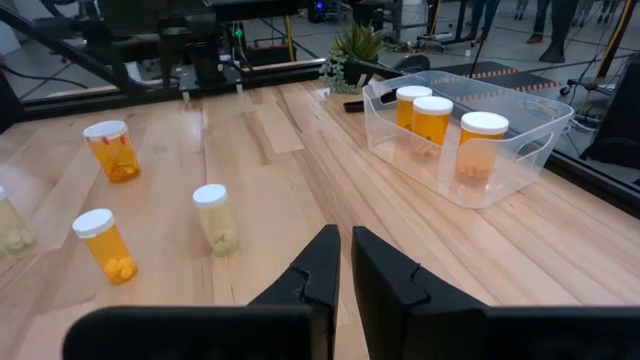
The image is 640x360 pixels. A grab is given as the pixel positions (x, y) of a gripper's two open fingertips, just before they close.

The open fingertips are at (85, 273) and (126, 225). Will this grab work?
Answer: Yes

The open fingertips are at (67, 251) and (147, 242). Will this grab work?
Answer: Yes

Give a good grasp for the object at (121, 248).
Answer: [[74, 263], [137, 233]]

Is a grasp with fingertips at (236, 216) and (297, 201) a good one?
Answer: No

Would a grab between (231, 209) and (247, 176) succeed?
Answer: No

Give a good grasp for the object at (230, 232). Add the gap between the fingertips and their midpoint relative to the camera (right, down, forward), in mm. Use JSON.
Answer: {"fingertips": [[189, 228], [243, 212]], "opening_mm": 48, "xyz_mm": [-89, 34, 287]}

